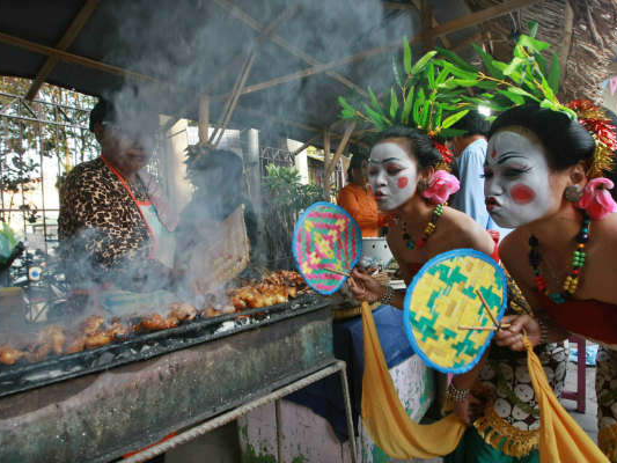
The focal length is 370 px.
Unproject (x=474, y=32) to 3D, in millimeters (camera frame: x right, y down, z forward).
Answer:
(1962, -2358, 4403)

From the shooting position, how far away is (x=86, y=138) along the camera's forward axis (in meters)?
7.48

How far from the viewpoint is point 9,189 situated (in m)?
6.62

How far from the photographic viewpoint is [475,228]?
6.27 ft

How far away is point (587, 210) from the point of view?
1.40m

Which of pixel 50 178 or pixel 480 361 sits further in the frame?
pixel 50 178

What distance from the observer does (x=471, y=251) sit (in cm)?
152

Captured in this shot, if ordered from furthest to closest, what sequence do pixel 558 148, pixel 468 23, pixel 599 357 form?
pixel 468 23, pixel 599 357, pixel 558 148

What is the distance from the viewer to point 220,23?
11.3ft

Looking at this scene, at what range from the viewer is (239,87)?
4.17 meters

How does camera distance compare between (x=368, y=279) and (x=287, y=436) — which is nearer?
(x=368, y=279)

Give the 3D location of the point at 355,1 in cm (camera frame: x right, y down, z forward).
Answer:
(45, -221, 354)

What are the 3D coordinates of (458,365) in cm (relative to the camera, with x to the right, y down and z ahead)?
(60, 53, 147)

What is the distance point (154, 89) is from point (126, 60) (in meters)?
0.41

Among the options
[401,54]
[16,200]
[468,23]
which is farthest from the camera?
[16,200]

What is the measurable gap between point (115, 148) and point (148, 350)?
1.56m

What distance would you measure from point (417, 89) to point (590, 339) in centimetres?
153

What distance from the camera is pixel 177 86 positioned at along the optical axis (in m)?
4.08

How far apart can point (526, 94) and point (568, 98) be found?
4128mm

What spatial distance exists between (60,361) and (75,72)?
3.13 metres

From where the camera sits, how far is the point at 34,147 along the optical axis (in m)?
6.86

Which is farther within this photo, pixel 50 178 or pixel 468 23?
pixel 50 178

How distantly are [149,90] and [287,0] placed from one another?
1.70 metres
